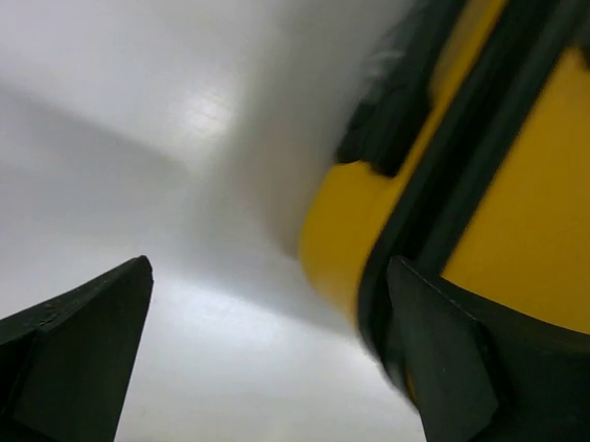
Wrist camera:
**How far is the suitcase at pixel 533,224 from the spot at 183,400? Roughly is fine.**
26 centimetres

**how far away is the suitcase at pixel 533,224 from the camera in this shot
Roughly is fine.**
18 centimetres

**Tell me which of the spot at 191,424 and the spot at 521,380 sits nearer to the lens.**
The spot at 521,380

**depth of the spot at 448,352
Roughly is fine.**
10 centimetres

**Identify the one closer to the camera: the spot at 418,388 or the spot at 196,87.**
The spot at 418,388

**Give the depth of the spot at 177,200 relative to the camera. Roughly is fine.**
26 centimetres

